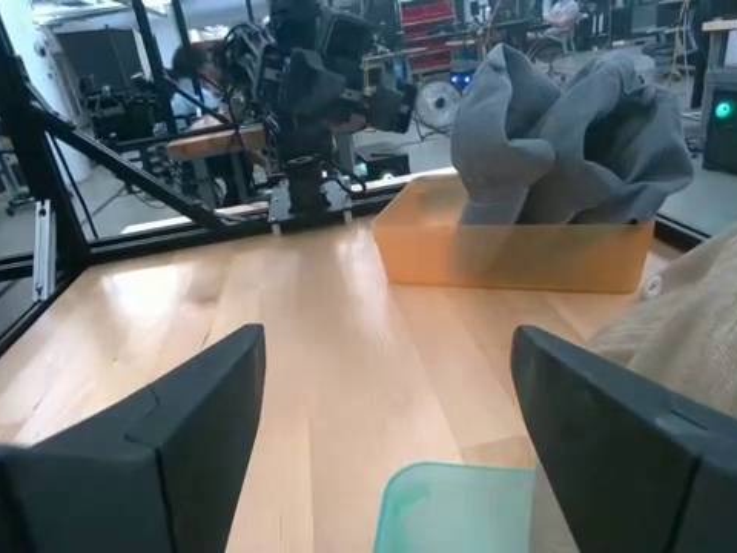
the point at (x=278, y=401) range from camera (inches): 15.0
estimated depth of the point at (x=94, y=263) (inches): 29.7
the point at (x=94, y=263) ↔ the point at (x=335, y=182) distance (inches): 15.8
